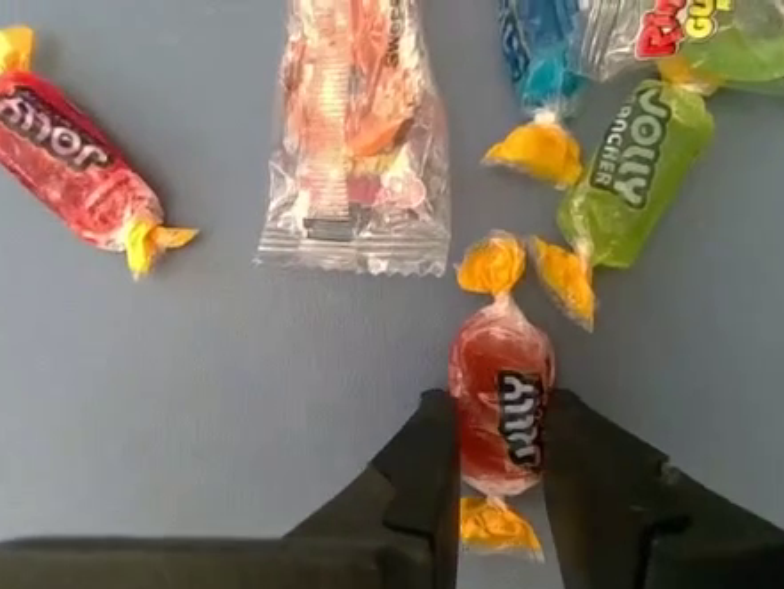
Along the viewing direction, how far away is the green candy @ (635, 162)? Approx. 10.1cm.
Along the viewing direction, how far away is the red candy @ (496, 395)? Approx. 10.1cm.
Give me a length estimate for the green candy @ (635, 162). Approx. 3.1cm.
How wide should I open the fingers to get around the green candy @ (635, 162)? Approx. 1.7cm.
